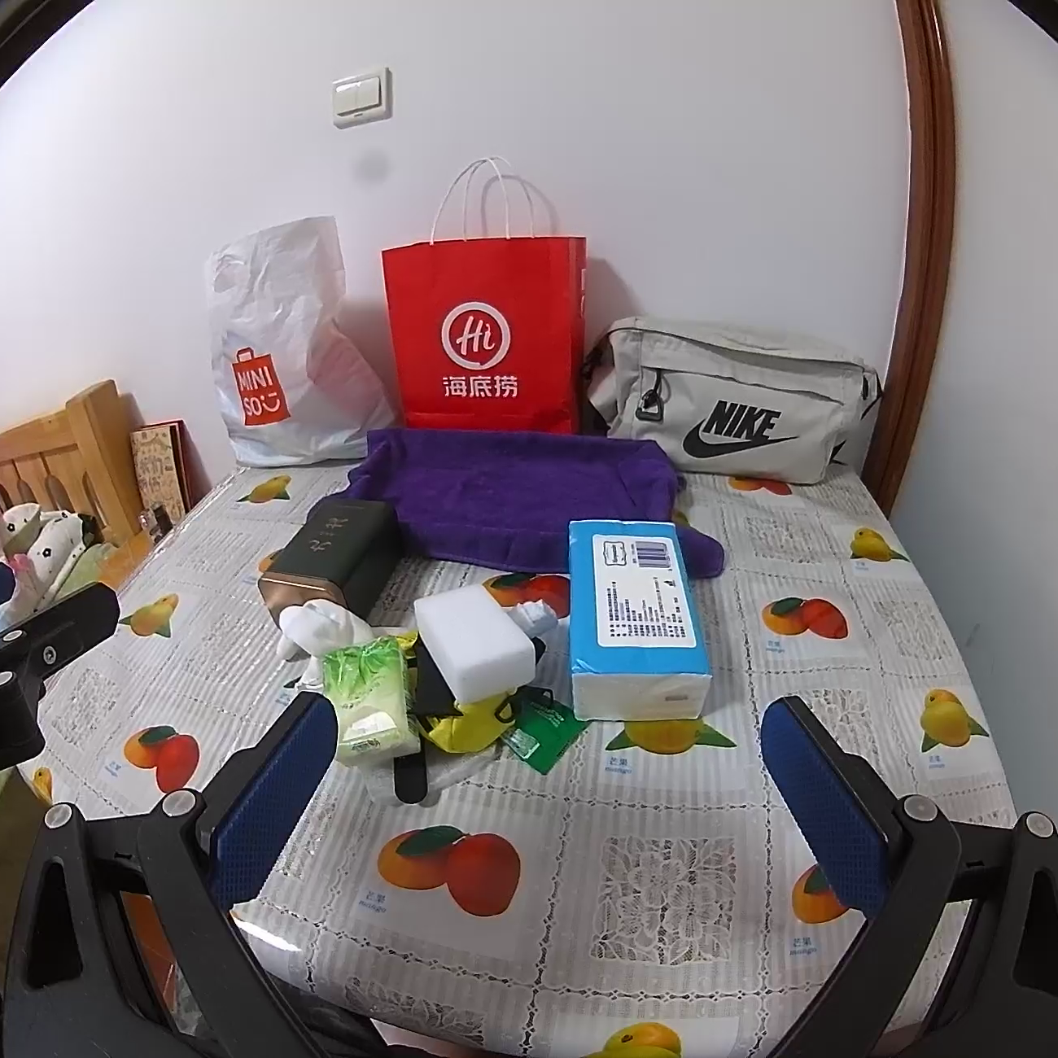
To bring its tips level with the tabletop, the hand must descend 7.2 in.
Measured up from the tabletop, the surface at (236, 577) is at 0.0 in.
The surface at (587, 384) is 3.2 in above the tabletop.
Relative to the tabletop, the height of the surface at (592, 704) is 0.8 in.
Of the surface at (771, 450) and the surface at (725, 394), the surface at (771, 450) is lower.
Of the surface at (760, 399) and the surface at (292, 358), the surface at (292, 358) is higher.
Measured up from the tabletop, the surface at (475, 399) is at 3.0 in.
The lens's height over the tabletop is 11.4 in.
